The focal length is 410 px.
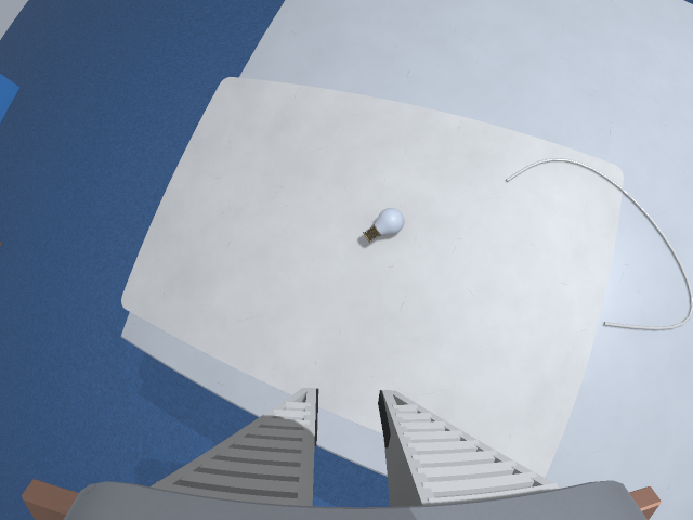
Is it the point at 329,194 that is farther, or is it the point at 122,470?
the point at 122,470

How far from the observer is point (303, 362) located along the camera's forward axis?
13.95 inches

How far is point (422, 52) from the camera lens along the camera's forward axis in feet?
1.340

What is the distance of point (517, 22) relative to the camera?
396 mm

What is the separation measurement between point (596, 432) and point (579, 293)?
0.405 feet

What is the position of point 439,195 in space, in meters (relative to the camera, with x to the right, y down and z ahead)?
(0.085, -0.059, 0.366)

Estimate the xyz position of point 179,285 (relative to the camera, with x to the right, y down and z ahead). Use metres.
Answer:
(-0.173, 0.027, 0.399)

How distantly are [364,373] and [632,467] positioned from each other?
26.7 cm

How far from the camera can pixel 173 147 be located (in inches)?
64.52

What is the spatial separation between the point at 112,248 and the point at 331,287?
1.583 m

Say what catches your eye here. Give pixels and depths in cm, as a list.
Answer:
- bulb (386,224): 34.7 cm

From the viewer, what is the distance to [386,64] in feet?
1.357

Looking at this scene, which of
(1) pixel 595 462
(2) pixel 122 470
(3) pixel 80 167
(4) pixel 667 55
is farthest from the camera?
(3) pixel 80 167

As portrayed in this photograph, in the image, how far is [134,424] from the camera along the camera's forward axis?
4.484 feet

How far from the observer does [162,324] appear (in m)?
0.392

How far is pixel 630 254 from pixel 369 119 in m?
0.287

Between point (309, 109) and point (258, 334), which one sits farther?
point (309, 109)

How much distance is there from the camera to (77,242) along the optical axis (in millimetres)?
1645
